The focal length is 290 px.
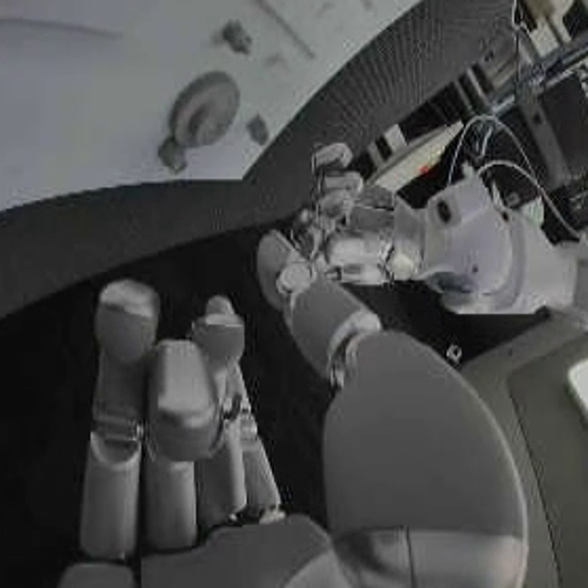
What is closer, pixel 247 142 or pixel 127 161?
pixel 127 161

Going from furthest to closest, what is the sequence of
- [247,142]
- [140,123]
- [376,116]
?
1. [376,116]
2. [247,142]
3. [140,123]

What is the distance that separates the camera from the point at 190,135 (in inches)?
8.32

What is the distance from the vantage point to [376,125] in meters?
0.579

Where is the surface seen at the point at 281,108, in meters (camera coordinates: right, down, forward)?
(-0.013, -0.168, 0.299)

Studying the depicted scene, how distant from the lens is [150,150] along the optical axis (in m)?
0.210

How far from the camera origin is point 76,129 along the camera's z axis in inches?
5.40

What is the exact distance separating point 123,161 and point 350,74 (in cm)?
27.6

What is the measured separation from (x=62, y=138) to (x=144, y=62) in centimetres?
6.2

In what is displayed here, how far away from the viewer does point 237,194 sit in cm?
44.3

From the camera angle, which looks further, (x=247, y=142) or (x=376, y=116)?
(x=376, y=116)

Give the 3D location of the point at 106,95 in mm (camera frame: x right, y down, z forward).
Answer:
(-110, -101, 137)

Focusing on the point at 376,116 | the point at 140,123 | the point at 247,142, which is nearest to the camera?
the point at 140,123

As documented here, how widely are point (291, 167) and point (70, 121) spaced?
0.403 metres

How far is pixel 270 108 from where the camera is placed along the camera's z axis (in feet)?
0.939

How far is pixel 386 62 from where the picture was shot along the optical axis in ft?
1.114

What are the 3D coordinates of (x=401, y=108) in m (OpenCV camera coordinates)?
(0.231, -0.330, 0.560)

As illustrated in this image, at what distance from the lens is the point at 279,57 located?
0.221m

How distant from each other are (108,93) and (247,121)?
0.527 ft

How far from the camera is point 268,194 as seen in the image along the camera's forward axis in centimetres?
55.1

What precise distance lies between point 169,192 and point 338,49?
21.4 centimetres

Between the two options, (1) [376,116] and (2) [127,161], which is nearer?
(2) [127,161]

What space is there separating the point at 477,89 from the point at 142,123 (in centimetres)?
120.1
